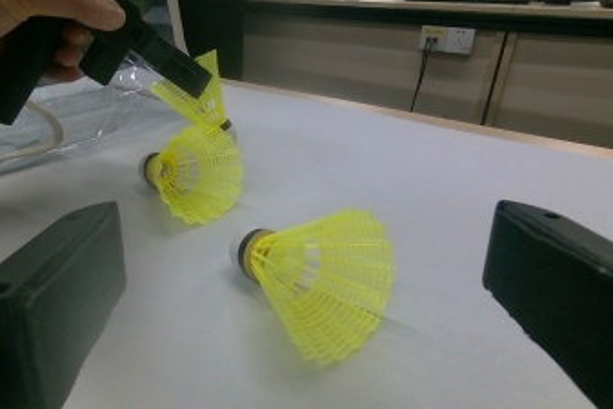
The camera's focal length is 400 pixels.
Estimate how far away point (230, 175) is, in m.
0.284
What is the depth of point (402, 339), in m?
0.178
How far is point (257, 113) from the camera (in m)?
0.468
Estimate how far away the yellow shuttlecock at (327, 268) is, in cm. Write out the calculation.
Actual span ≈ 6.0 cm
Opposite edges: (297, 226), (372, 331)
Span in pixels = √((372 − 297)² + (331 − 226)²) = 129 px
Distance = focal length × actual span / span in pixels = 400 × 6.0 / 129 = 18.6 cm
